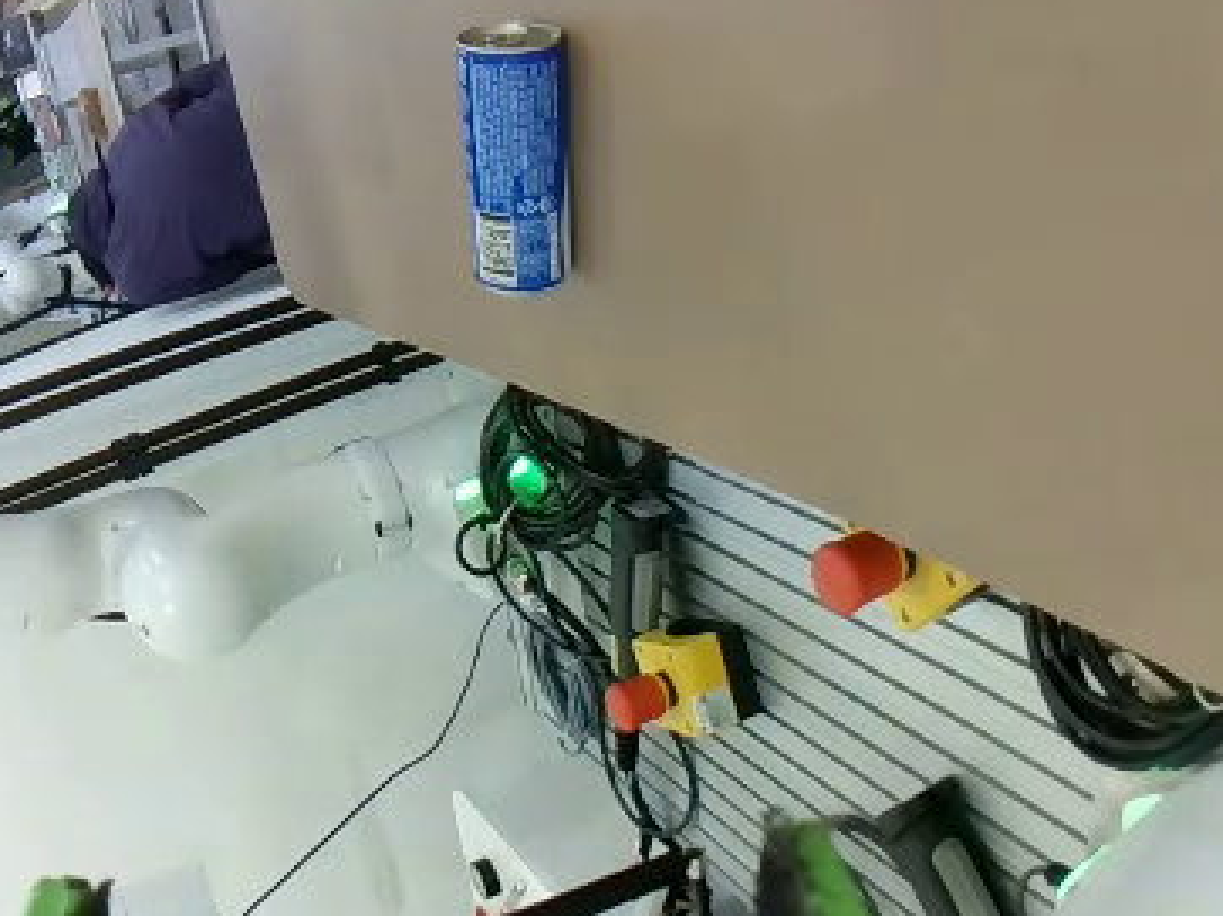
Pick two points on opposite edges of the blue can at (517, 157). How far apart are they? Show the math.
Physical span ≈ 4.9 cm
Endpoints: (466, 159), (564, 156)
Span in pixels = sqrt((564 - 466)^2 + (159 - 156)^2) = 98 px
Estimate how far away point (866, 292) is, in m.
0.44
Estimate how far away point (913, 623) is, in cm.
59.7
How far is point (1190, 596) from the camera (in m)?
0.33
